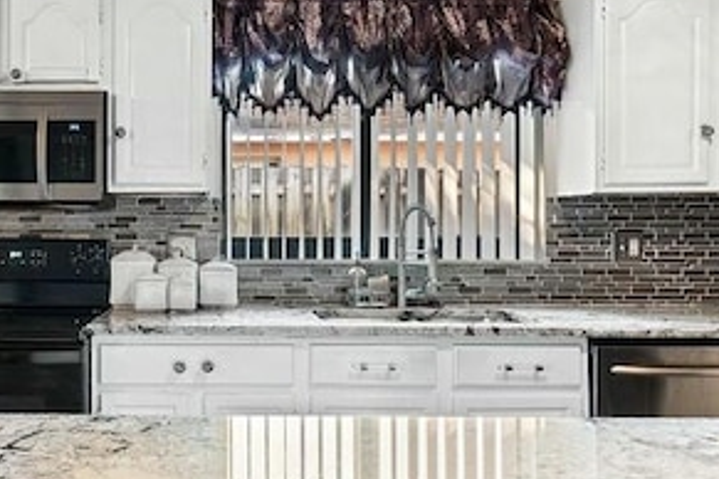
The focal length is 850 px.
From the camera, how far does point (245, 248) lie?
3589 mm

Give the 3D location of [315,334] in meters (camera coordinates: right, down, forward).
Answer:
(-0.16, 0.32, 2.91)

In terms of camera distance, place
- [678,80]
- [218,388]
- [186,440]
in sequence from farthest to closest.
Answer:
1. [678,80]
2. [218,388]
3. [186,440]

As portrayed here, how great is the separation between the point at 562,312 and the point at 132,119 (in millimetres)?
1838

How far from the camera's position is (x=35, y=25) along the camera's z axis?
306 cm

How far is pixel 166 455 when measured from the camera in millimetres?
1127

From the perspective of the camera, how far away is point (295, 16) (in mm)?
3496

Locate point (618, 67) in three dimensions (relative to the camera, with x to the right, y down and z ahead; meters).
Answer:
(0.93, -0.64, 3.39)

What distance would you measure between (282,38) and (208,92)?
17.9 inches

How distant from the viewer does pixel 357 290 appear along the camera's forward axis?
3.49 m

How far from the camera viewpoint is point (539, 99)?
362 centimetres

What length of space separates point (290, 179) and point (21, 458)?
2612 mm

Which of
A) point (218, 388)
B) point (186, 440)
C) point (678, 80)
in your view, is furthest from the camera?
point (678, 80)

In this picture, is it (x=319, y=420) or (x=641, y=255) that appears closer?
(x=319, y=420)

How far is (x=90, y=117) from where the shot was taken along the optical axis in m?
3.05

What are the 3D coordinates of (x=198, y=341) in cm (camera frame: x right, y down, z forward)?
(-55, 35, 286)

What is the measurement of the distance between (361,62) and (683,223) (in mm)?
1476

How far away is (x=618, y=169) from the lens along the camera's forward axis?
3.40 m

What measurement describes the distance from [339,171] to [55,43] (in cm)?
129

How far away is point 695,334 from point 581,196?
85cm

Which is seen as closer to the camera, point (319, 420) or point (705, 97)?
point (319, 420)

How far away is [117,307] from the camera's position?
3.27 m
